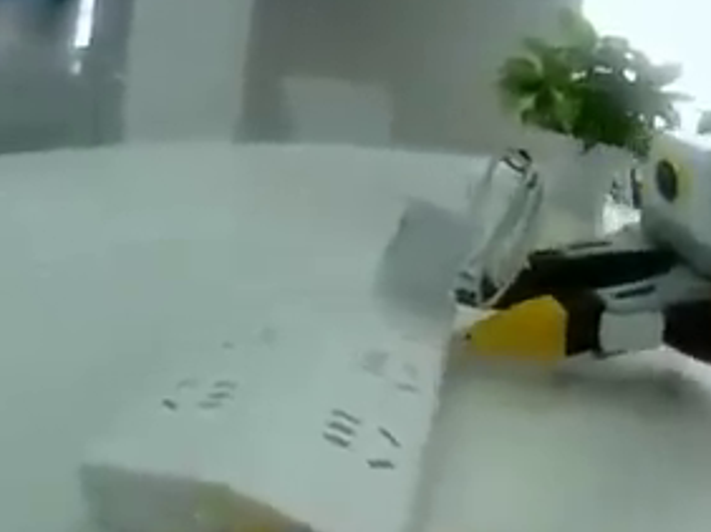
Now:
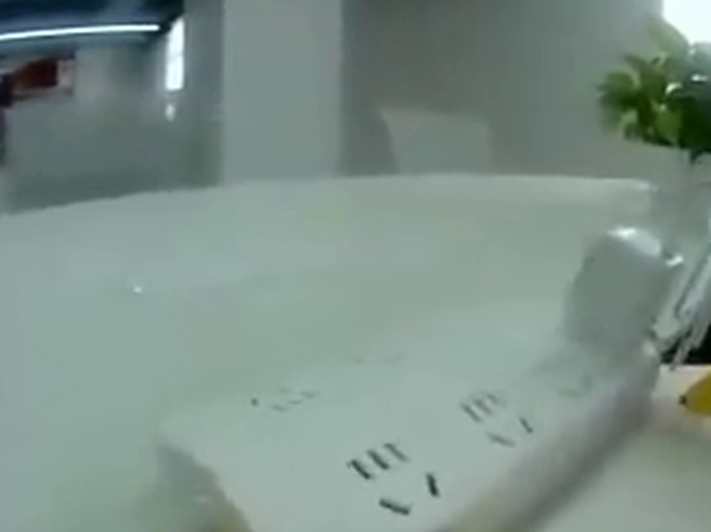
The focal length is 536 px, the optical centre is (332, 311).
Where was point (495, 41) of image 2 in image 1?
[408, 18]
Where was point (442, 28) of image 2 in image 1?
[357, 1]
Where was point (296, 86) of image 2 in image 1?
[203, 49]
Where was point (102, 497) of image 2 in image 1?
out of view
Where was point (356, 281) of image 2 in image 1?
[211, 252]
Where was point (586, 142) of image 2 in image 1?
[487, 124]
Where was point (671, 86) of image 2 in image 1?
[575, 76]
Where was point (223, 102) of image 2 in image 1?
[129, 61]
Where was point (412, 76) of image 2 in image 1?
[321, 46]
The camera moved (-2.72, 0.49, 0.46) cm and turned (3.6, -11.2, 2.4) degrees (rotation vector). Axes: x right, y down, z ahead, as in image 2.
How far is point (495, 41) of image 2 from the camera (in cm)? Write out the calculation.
Match in image 1: (408, 18)
Lens distortion: too large to triangulate
Depth ≈ 233.0 cm
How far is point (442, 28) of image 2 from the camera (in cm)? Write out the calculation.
Match in image 1: (357, 1)
Lens distortion: too large to triangulate
Depth ≈ 256.6 cm
